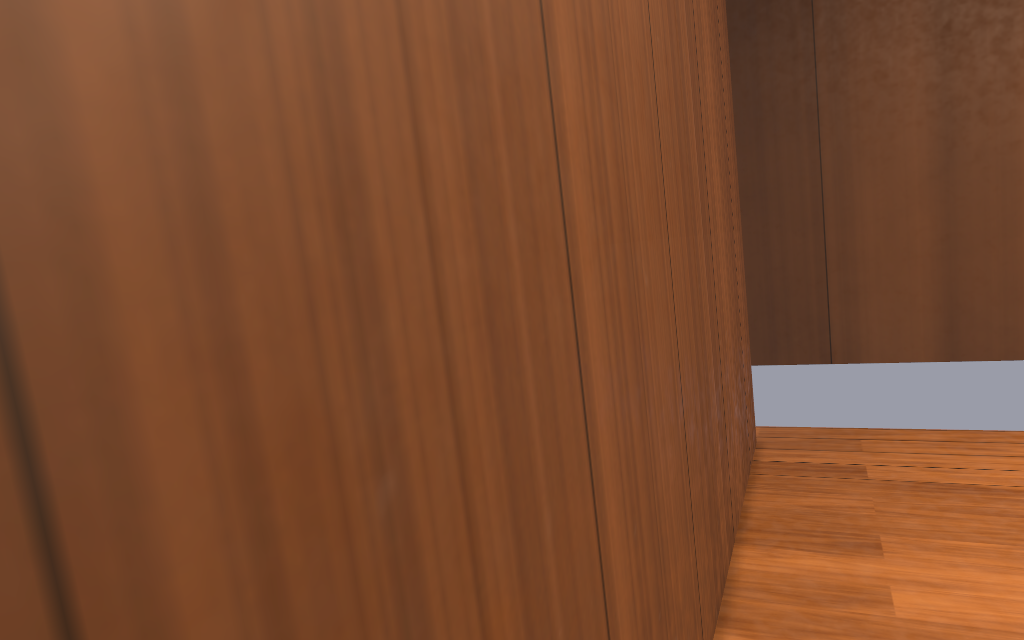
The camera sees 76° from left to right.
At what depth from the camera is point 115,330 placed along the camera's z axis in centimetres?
25.3

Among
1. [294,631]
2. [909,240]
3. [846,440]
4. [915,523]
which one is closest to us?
[294,631]

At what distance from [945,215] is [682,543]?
9.740 feet

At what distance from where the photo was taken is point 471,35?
1.764 ft

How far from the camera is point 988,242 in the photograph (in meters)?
3.244

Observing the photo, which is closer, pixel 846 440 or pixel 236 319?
pixel 236 319

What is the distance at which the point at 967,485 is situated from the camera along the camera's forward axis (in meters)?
2.025

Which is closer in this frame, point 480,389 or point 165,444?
point 165,444

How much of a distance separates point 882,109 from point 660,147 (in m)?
2.779

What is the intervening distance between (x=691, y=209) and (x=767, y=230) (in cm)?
242.0

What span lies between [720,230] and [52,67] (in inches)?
73.21

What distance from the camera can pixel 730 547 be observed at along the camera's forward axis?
69.66 inches

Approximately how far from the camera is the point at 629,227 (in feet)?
3.179

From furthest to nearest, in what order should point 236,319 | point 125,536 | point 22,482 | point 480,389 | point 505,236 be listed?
point 505,236
point 480,389
point 236,319
point 125,536
point 22,482

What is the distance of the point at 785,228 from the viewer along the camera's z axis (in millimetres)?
3613

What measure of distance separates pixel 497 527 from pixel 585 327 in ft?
0.970

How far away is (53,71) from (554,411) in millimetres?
508

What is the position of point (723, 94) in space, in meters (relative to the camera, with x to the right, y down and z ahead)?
(0.702, -0.748, 2.164)

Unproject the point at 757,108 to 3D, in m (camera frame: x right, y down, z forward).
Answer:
(1.342, -1.156, 3.566)

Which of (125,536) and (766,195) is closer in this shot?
(125,536)

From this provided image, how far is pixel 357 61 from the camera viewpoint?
0.399m

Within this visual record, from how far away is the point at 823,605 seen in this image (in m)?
1.522

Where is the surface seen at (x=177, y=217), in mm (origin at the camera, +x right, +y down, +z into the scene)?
(-144, -44, 280)
